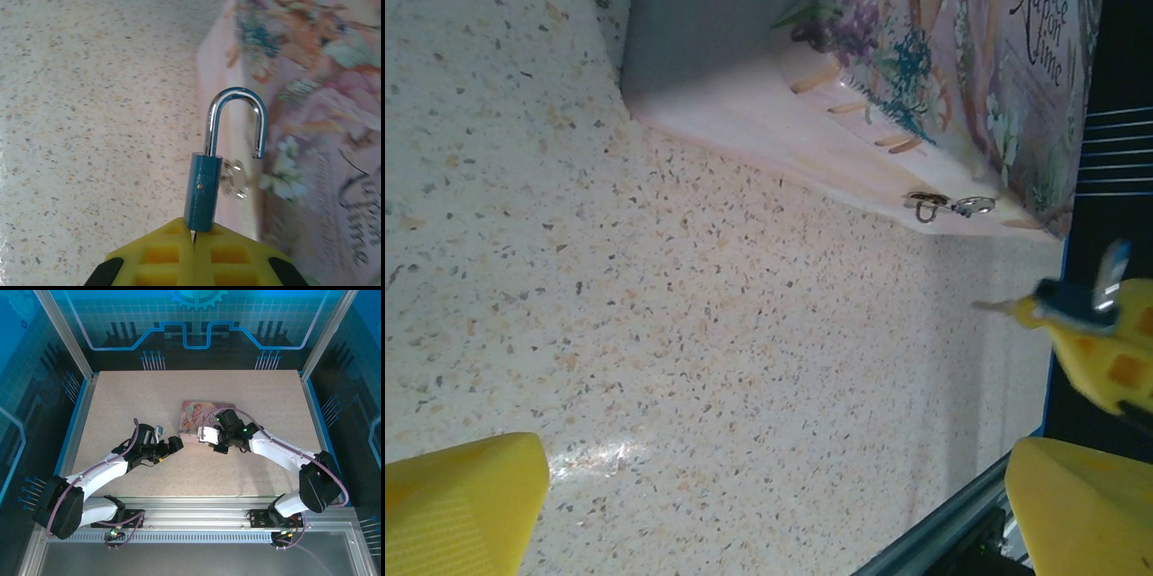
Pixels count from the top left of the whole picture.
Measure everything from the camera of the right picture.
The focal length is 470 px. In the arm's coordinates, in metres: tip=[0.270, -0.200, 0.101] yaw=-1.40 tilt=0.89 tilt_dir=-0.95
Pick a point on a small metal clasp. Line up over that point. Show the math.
Small metal clasp: at (949, 206)
Going straight down, the gripper lands at: (573, 367)
Gap right in the image ≈ 0.128 m
Gap up in the image ≈ 0.054 m
Image right, in the arm's axes = (cos(yaw), sin(yaw)) = (cos(-1.40), sin(-1.40)) = (0.170, -0.985)
Image up, in the arm's axes = (-sin(yaw), cos(yaw)) = (0.985, 0.170)
Move = gap right × image right + gap up × image up = 0.128 × (0.170, -0.985) + 0.054 × (0.985, 0.170) = (0.075, -0.117) m
Goal = tip + move = (0.270, -0.200) + (0.075, -0.117) = (0.345, -0.317) m
Distance to move = √(0.075² + (-0.117)²) = 0.139 m
Lined up before the move (within 0.02 m)? 0.139 ≥ 0.02, so no
